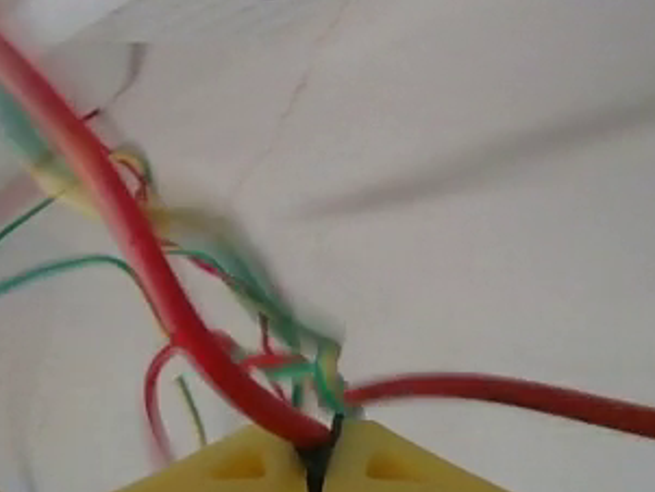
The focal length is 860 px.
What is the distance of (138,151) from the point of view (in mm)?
352

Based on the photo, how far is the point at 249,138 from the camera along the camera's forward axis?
0.300 metres

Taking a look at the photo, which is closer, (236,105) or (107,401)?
(236,105)

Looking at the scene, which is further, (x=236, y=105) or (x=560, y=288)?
(x=236, y=105)

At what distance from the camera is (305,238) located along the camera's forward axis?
27.4cm

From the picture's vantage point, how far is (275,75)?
293 mm

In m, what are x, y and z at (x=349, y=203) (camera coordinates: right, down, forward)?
(0.007, -0.013, 0.261)

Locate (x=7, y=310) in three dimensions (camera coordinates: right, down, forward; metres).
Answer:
(-0.159, 0.031, 0.424)

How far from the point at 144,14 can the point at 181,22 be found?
21mm

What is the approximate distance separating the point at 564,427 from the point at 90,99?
24.0 cm

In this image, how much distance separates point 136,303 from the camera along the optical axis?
0.341 m

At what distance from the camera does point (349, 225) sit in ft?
0.855

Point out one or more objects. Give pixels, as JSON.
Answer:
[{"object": "red cable", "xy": [62, 123]}]

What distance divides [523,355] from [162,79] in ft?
0.656

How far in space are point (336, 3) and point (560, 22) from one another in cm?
8.6

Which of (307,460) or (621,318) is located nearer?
(307,460)

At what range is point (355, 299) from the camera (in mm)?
255

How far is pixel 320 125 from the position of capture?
0.899 ft
